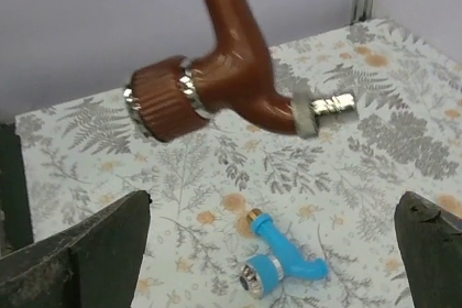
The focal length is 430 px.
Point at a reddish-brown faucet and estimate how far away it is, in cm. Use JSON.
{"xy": [175, 95], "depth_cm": 19.2}
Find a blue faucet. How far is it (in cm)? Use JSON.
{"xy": [263, 272], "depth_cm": 41.9}
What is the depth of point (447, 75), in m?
0.73
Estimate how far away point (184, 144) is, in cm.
60.5
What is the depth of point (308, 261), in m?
0.45
